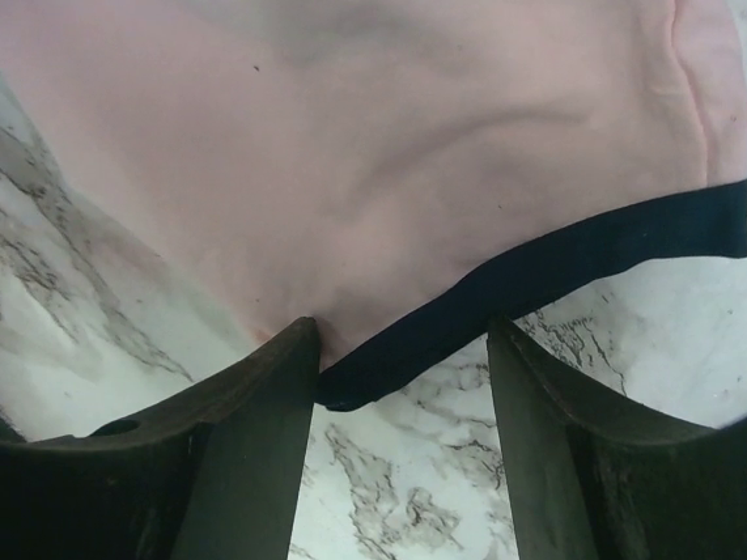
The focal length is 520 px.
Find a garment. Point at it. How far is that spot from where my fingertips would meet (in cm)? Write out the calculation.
Where the fingertips would meet: at (401, 327), depth ≈ 14.9 cm
Garment: at (399, 144), depth ≈ 13.8 cm
Forward = object depth − fingertip depth = 13.8 − 14.9 = -1.1 cm
Right of the fingertips ≈ 0.0 cm
Down from the fingertips ≈ -5.0 cm
Straight-line distance = √(forward² + right² + down²) = √((-1.1)² + 0.0² + (-5.0)²) = 5.1 cm
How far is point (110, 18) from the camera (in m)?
0.129
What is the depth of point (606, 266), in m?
0.145
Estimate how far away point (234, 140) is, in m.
0.142
